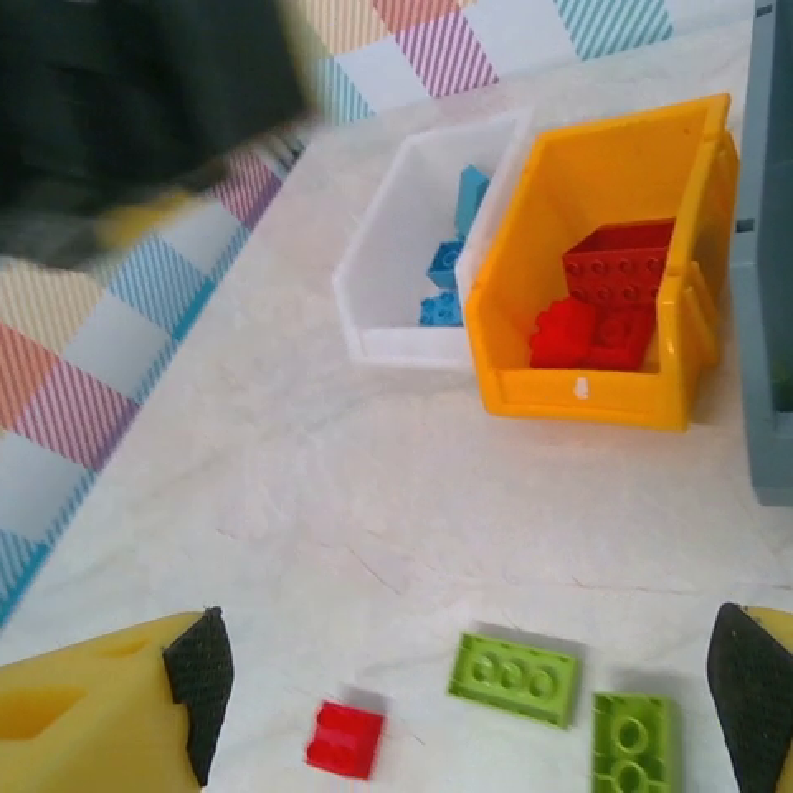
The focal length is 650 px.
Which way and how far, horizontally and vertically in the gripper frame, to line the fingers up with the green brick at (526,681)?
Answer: 1 inch right / 7 inches down
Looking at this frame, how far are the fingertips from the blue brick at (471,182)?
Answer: 17 inches
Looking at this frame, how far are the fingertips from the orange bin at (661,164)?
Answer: 14 inches
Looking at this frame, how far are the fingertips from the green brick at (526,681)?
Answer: 9 inches
